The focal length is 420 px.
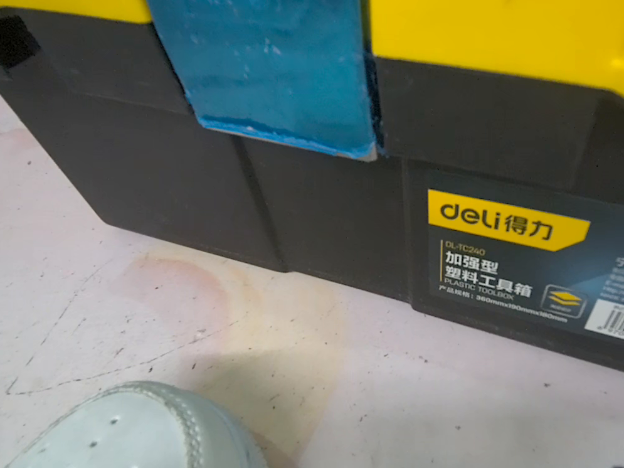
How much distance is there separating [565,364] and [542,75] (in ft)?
0.450

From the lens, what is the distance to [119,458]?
0.438 ft

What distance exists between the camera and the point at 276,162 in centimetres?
17.1

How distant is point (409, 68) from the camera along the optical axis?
102 millimetres

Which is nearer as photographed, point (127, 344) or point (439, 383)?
point (439, 383)

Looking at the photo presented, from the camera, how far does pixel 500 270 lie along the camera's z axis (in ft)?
0.492

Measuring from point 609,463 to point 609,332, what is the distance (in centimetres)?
4.9

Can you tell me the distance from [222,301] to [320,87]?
5.76 inches

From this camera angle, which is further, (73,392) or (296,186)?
(73,392)

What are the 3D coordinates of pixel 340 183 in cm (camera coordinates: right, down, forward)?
(1.2, -1.8, 16.3)

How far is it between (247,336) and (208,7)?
5.59 inches

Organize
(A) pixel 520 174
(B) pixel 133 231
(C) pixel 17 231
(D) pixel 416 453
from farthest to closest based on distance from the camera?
(C) pixel 17 231
(B) pixel 133 231
(D) pixel 416 453
(A) pixel 520 174

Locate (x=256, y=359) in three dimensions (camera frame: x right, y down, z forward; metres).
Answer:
(-0.024, 0.056, 0.210)

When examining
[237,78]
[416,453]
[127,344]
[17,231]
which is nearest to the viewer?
[237,78]

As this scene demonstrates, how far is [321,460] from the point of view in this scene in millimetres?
171

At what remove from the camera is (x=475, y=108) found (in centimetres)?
10.2

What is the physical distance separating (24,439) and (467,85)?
225 mm

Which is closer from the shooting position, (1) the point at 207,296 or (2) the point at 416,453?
(2) the point at 416,453

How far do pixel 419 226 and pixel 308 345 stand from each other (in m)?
0.085

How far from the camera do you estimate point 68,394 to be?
0.721ft

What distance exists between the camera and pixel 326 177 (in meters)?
0.164

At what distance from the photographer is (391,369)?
0.620ft

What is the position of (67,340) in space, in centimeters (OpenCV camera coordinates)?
(-11.8, 5.0, 24.2)
